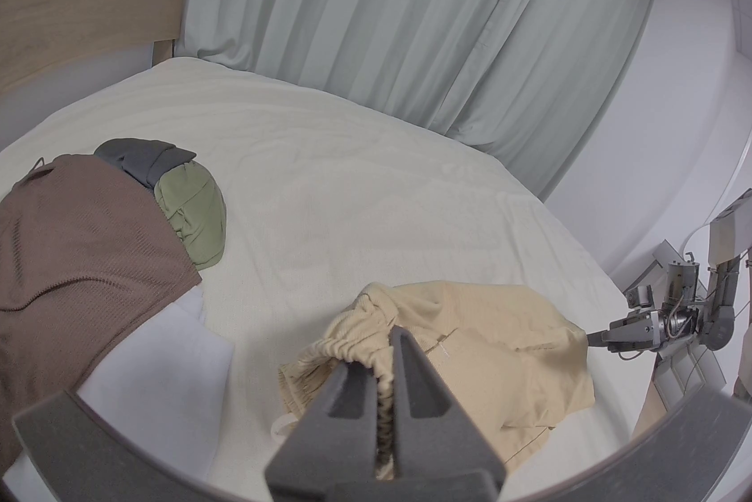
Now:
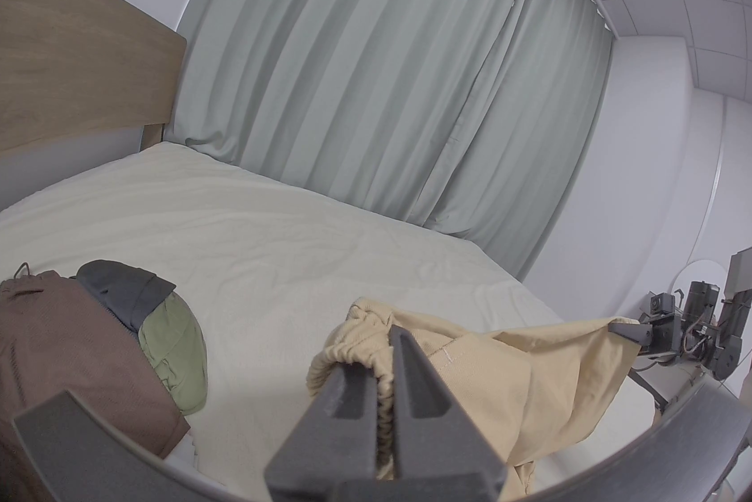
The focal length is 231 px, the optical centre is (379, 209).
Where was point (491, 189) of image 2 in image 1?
[518, 102]
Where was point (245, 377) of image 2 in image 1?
[265, 233]
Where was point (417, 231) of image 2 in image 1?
[439, 138]
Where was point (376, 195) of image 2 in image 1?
[398, 99]
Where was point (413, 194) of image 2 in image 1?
[436, 100]
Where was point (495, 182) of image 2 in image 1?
[523, 96]
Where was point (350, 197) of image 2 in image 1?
[370, 100]
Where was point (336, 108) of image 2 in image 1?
[354, 7]
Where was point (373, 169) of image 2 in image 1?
[395, 71]
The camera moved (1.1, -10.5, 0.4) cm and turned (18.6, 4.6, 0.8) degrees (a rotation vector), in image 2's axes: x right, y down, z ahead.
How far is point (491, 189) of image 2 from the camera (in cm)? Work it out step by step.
In image 1: (518, 102)
Lens distortion: too large to triangulate
Depth: about 144.5 cm
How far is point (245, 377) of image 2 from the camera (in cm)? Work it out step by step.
In image 1: (265, 233)
Lens distortion: too large to triangulate
Depth: about 23.8 cm
